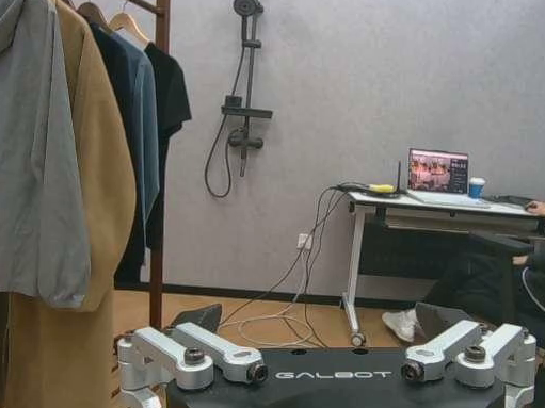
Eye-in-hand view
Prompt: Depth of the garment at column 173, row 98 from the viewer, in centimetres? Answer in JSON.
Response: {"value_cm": 129.4}

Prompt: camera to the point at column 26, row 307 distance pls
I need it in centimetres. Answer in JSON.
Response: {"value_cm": 103.1}

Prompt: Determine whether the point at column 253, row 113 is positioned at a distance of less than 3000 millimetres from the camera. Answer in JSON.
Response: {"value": true}

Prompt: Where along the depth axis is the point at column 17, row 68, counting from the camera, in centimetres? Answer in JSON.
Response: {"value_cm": 86.8}

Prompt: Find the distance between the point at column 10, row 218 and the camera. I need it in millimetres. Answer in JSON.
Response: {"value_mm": 890}

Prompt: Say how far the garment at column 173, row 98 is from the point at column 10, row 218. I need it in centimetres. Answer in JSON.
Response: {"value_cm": 58.6}

